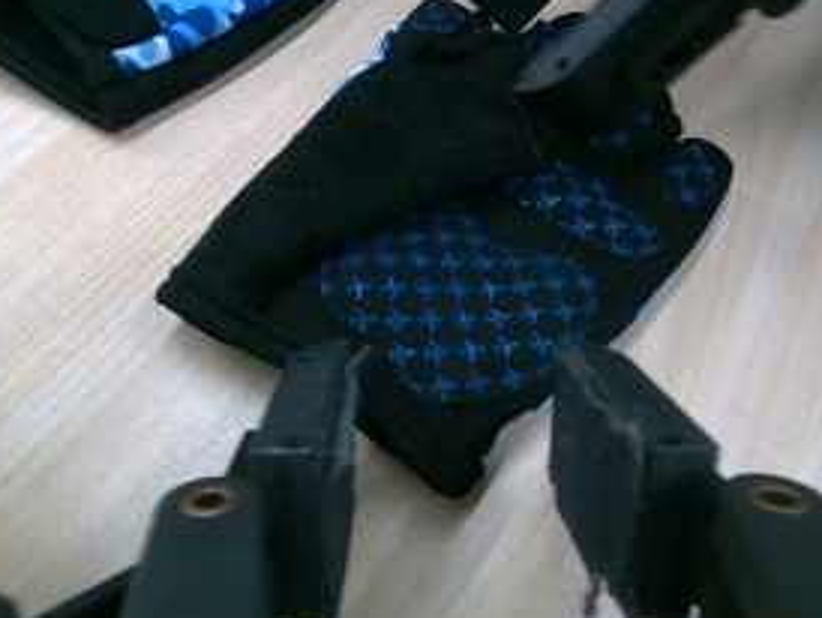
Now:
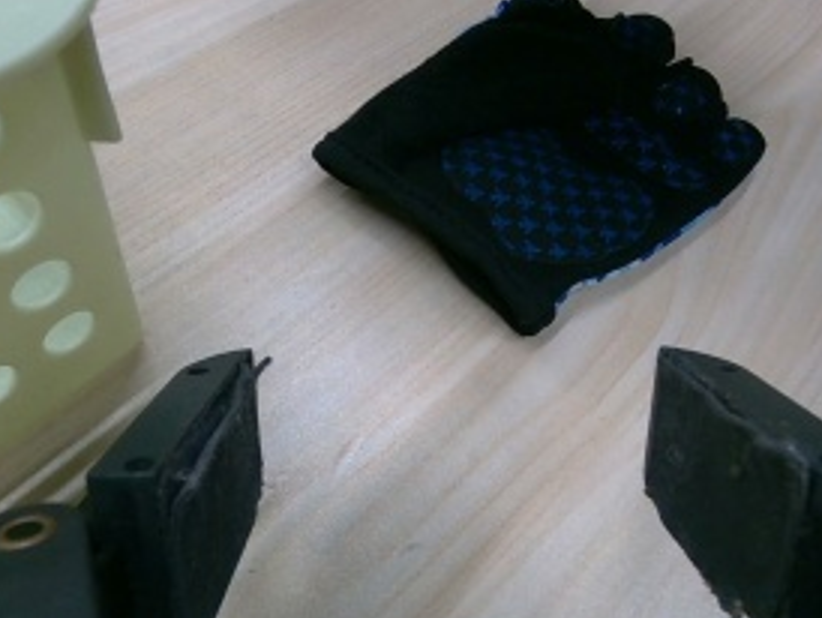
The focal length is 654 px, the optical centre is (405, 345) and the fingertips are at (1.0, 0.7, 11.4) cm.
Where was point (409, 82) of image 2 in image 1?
[271, 179]
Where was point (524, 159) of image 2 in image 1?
[427, 254]
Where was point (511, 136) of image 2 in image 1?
[410, 222]
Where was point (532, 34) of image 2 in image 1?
[422, 81]
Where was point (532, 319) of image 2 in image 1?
[455, 484]
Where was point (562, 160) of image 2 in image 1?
[476, 242]
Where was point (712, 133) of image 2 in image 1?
[664, 167]
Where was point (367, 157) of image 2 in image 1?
[220, 301]
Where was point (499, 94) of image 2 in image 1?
[385, 174]
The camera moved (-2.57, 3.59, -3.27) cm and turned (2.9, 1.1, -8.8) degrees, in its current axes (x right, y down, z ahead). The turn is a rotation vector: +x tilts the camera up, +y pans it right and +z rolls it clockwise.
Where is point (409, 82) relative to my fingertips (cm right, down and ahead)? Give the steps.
In image 1: (271, 179)
Lens distortion: small
Corrected for the turn = (271, 179) rotated by (-2.9, -1.1, 8.8) degrees = (284, 194)
Disparity in x = 284 - 409 = -125 px
Pixels from centre = 284 - 405 = -121 px
Depth = (focal length * move right - pixels from centre * move ahead) / disparity = (654 * (-2.57) - (-121) * (-3.27)) / (-125) = (-1680.78 - 395.67) / (-125) = -2076.45 / (-125) = 16.6 cm
Right of the camera = (x - centre x) * depth / focal length = (409 - 405) * 16.6 / 654 = 0.1 cm
Down from the camera = (y - centre y) * depth / focal length = (82 - 345) * 16.6 / 654 = -6.7 cm
Offset = (right, down, depth) - fingertips = (0.1, -6.7, 16.6) - (1.0, 0.7, 11.4) = (-0.9, -7.4, 5.2) cm
Between the fingers? no
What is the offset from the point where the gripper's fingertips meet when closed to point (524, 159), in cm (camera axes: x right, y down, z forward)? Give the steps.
In image 1: (427, 254)
Lens distortion: small
Corrected for the turn = (427, 254) rotated by (-2.9, -1.1, 8.8) degrees = (425, 291)
Disparity in y = 291 - 159 = 132 px
Pixels from centre = 291 - 345 = -54 px
Depth = (focal length * move down - pixels from centre * move ahead) / disparity = (654 * 3.59 - (-54) * (-3.27)) / 132 = (2347.86 - 176.58) / 132 = 2171.28 / 132 = 16.4 cm
Right of the camera = (x - centre x) * depth / focal length = (524 - 405) * 16.4 / 654 = 3.0 cm
Down from the camera = (y - centre y) * depth / focal length = (159 - 345) * 16.4 / 654 = -4.7 cm
Offset = (right, down, depth) - fingertips = (3.0, -4.7, 16.4) - (1.0, 0.7, 11.4) = (2.0, -5.4, 5.0) cm
Between the fingers? no
